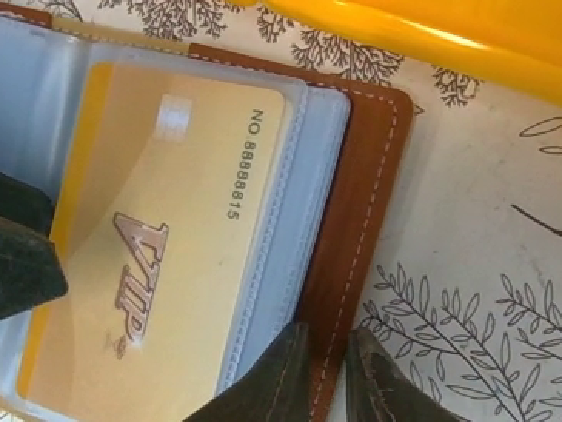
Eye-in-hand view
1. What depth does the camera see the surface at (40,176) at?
I'd say 6.8 inches.
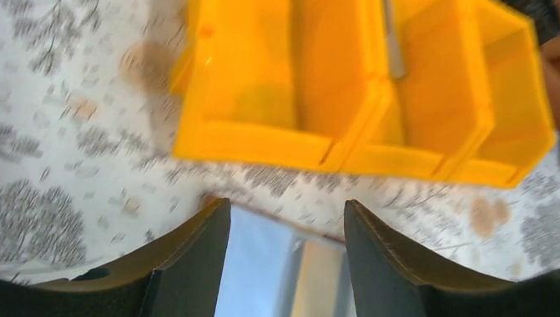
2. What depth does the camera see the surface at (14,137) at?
I'd say 8.0 inches.
